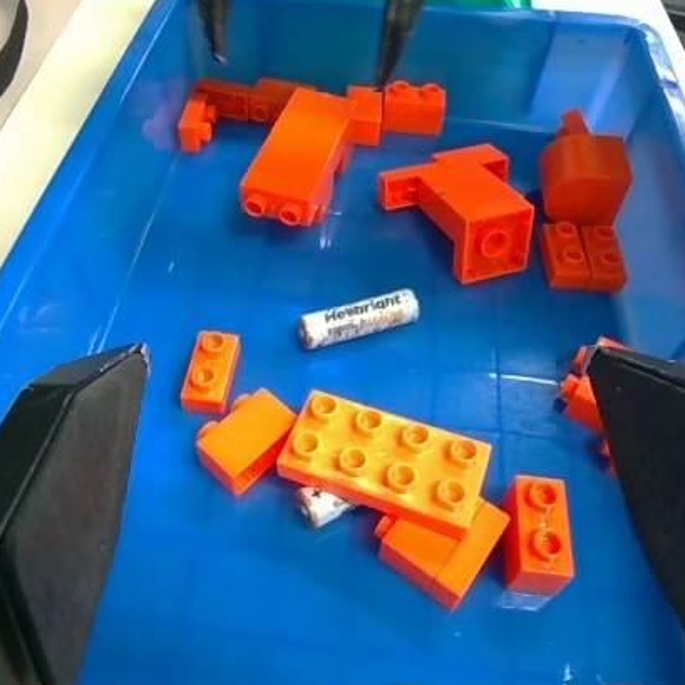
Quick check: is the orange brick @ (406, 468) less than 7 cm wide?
Yes.
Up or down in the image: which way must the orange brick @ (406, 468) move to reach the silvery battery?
Up.
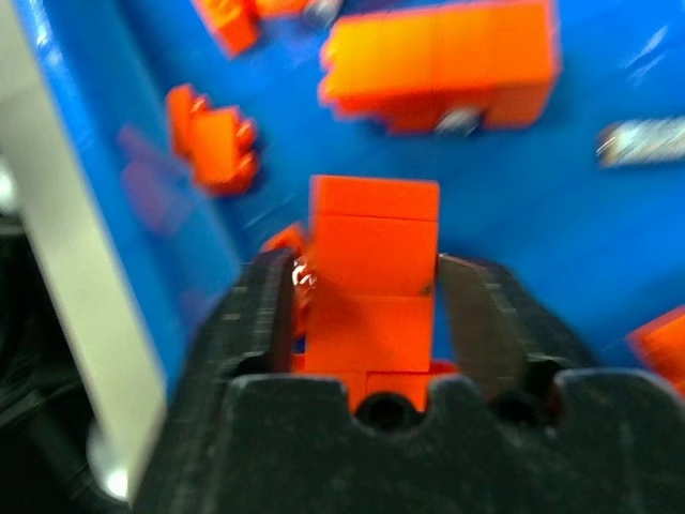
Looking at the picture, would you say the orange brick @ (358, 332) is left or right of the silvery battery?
Left.
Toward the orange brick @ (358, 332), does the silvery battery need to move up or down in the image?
Down.
